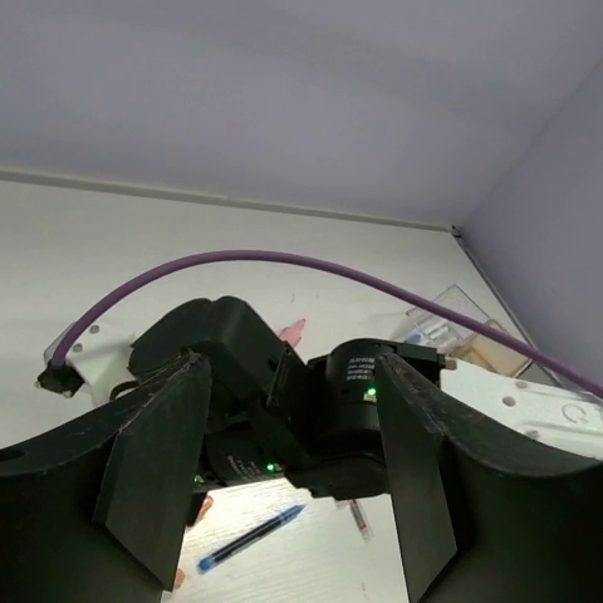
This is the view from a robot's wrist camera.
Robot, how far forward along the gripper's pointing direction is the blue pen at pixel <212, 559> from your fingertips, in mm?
It's 17 mm.
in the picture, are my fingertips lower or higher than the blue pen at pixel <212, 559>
In the picture, the fingertips appear higher than the blue pen at pixel <212, 559>.
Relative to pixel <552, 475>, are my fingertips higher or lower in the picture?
In the picture, the fingertips appear higher than pixel <552, 475>.
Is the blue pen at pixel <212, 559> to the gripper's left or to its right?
For the blue pen at pixel <212, 559>, it's left.
